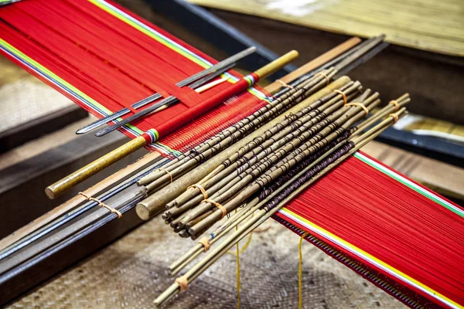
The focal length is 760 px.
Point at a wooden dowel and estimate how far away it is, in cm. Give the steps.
Pixel: (216, 160)
Edge pixels: (138, 214), (346, 76)
Apparent size = sqrt((346 - 138)^2 + (214 - 76)^2) = 250 px
Actual size: about 33.7 cm
Distance from the camera = focal length * actual size / apparent size = 760 * 33.7 / 250 = 102.4 cm
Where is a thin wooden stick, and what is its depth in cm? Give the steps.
Pixel: (315, 63)
Edge pixels: (266, 89), (359, 39)
Apparent size = sqrt((359 - 266)^2 + (89 - 39)^2) = 106 px
Actual size: about 19.0 cm
Distance from the camera = focal length * actual size / apparent size = 760 * 19.0 / 106 = 136.2 cm
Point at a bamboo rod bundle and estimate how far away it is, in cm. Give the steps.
Pixel: (274, 207)
Edge pixels: (154, 302), (402, 110)
Apparent size = sqrt((402 - 154)^2 + (302 - 110)^2) = 314 px
Actual size: about 43.8 cm
Distance from the camera = focal length * actual size / apparent size = 760 * 43.8 / 314 = 106.0 cm
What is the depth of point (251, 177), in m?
1.065
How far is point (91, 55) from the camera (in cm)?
131.7
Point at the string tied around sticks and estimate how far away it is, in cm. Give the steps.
Pixel: (101, 204)
Edge pixels: (79, 192), (121, 215)
Apparent size = sqrt((121 - 79)^2 + (215 - 192)^2) = 48 px
Actual size: about 6.5 cm
Distance from the camera = focal length * actual size / apparent size = 760 * 6.5 / 48 = 102.9 cm
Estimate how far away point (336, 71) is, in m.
1.316
